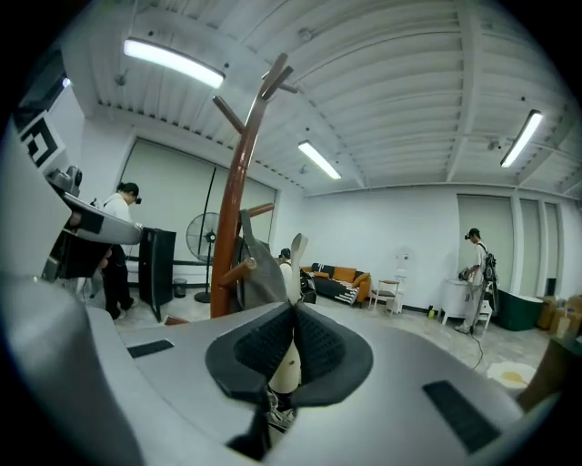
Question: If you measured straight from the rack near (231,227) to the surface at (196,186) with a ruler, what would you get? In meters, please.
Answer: 3.91 metres

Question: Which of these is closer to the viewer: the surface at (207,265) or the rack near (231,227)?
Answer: the rack near (231,227)

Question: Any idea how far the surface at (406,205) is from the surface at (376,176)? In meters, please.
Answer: 1.17 metres

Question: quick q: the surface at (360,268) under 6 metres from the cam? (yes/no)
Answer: yes

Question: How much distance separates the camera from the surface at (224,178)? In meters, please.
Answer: 3.57 metres

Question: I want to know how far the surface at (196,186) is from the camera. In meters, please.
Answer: 3.07 metres

